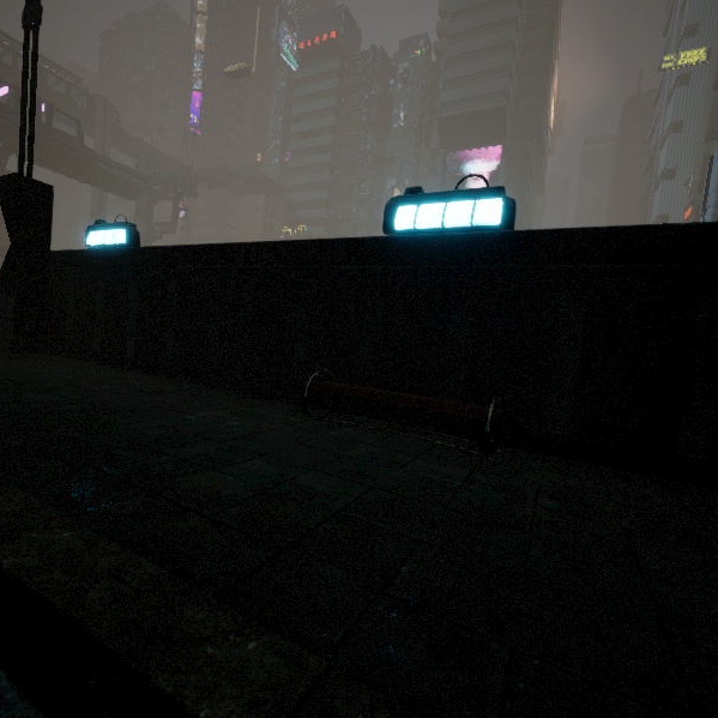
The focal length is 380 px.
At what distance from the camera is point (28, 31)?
6581 millimetres

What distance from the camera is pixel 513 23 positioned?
50707mm

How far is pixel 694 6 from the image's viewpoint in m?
51.5

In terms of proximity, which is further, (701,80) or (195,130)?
(195,130)

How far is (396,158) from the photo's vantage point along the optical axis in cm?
6185

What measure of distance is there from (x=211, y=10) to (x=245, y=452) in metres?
105

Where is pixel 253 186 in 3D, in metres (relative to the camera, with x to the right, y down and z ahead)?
(-18.63, -30.02, 67.59)

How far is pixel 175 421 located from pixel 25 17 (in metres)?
8.19

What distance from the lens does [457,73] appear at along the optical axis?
176ft

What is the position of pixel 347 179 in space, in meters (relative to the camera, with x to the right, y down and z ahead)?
(-2.12, -29.59, 64.32)

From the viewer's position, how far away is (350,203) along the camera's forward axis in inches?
2518

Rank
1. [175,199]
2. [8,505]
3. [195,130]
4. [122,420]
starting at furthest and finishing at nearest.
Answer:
1. [195,130]
2. [175,199]
3. [122,420]
4. [8,505]

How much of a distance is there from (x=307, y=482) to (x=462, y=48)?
224 feet

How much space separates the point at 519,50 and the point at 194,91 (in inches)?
2368

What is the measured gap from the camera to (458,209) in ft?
12.6

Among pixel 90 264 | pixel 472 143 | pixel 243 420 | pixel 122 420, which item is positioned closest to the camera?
pixel 122 420

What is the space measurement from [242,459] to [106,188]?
2185 inches

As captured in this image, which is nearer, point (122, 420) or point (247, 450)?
point (247, 450)

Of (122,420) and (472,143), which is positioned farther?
(472,143)

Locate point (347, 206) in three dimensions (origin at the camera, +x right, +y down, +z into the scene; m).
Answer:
(-2.19, -25.88, 66.42)

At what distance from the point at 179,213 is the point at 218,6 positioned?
59528 millimetres

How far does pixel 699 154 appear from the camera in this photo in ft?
162

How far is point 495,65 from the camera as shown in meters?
51.4
